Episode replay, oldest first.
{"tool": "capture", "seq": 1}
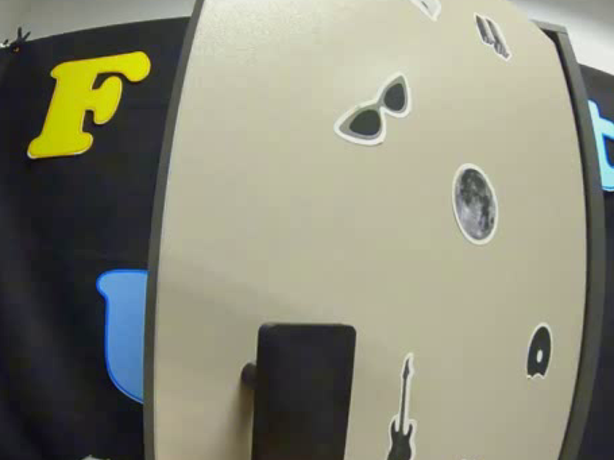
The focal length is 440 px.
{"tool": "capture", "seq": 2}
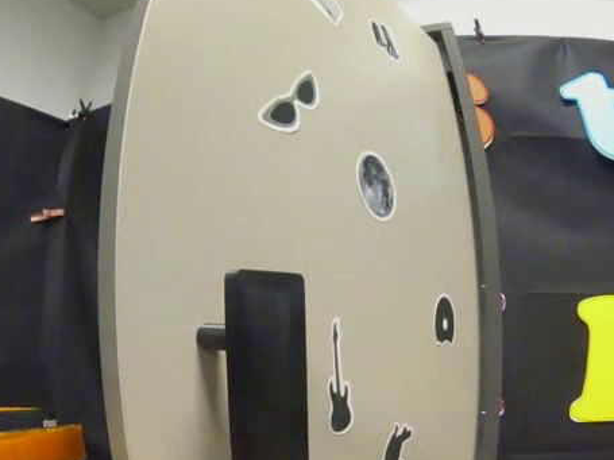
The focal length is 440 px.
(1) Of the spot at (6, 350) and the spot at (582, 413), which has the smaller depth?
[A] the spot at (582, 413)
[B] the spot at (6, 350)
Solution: A
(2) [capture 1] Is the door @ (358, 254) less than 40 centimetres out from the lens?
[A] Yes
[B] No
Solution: A
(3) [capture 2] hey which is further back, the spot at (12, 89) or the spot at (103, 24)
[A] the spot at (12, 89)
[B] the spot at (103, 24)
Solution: B
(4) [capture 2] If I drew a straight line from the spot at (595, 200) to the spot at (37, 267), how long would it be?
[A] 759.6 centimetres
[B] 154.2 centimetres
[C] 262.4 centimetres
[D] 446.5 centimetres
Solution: B
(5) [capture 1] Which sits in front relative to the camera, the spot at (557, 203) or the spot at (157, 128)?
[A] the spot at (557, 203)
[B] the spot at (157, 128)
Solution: A
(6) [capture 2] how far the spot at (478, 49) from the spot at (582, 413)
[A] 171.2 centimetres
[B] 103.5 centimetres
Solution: B
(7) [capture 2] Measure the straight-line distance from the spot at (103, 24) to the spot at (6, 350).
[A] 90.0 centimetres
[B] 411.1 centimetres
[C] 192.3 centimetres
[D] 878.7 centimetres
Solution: C
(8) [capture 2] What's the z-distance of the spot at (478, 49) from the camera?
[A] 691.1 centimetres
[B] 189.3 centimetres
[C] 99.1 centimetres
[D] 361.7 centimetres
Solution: C
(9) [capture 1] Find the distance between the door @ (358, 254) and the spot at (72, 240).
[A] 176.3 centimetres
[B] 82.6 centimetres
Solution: B
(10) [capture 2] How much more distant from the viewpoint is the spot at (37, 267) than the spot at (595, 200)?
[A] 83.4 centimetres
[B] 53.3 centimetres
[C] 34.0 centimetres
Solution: C
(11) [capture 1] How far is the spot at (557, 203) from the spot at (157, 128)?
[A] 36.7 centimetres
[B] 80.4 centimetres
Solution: B
